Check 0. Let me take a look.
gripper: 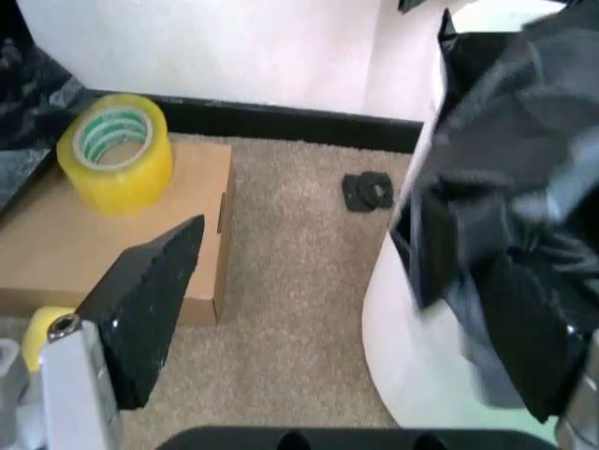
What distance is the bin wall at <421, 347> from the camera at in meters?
That's 0.247 m.

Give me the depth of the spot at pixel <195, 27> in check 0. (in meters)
0.395 m or so.

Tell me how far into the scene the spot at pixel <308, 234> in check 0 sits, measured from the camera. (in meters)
I'd say 0.453 m.

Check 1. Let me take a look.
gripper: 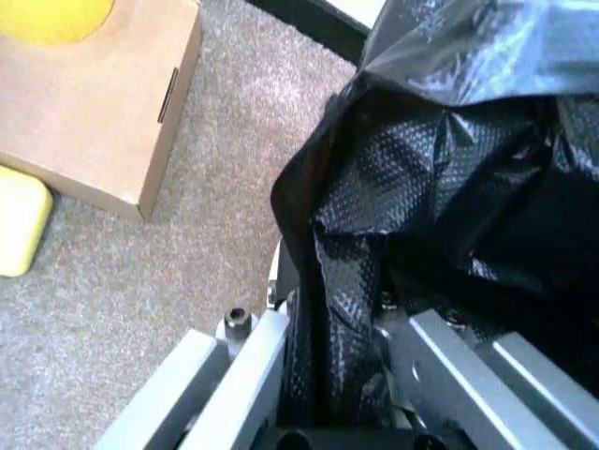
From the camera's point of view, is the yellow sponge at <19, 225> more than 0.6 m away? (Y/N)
N.

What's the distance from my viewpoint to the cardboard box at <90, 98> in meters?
The camera is 0.280 m from the cardboard box at <90, 98>.

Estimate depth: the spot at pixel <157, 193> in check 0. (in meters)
About 0.365 m.

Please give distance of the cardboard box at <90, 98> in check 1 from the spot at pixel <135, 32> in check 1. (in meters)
About 0.069 m, straight-line.

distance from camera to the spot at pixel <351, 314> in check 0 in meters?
It's 0.402 m away.

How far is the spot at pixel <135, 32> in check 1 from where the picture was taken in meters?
Depth: 0.304 m.

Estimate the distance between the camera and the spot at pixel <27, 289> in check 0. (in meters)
0.301 m or so.

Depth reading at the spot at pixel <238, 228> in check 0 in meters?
Roughly 0.441 m from the viewpoint.

